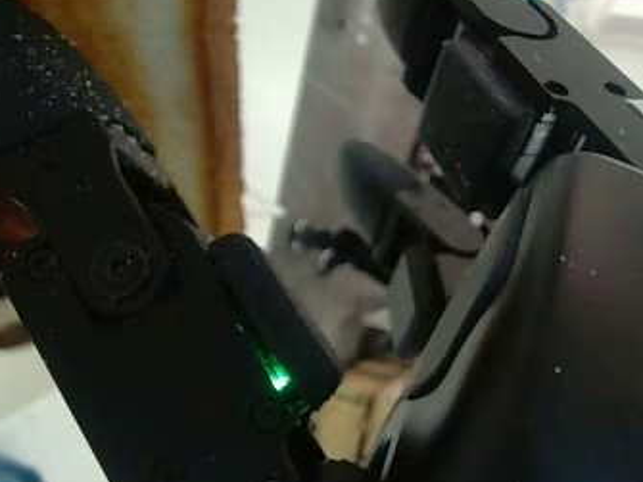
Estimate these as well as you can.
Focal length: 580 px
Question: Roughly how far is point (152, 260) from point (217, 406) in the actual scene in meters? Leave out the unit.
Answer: 0.02

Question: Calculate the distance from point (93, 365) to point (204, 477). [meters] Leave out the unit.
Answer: 0.02

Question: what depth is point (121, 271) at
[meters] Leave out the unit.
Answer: 0.07

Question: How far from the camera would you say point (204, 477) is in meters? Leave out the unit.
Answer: 0.07

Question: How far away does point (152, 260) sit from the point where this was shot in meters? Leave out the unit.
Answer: 0.07

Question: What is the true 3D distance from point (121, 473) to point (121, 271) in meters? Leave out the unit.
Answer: 0.02

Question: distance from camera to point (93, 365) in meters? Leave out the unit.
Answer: 0.07

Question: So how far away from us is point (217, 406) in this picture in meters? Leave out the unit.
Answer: 0.07

